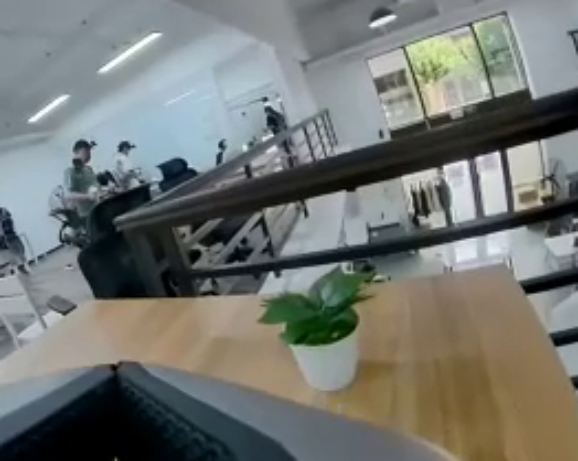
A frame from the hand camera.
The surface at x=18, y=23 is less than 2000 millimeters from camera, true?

no

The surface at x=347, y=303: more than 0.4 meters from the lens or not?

yes

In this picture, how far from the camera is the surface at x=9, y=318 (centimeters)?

Approximately 138.9 centimeters.

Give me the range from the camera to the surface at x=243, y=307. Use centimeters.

About 80.7 centimeters.

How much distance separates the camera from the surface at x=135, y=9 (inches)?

Roughly 161.2 inches from the viewpoint.

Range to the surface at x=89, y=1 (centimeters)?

Depth: 328.3 centimeters.

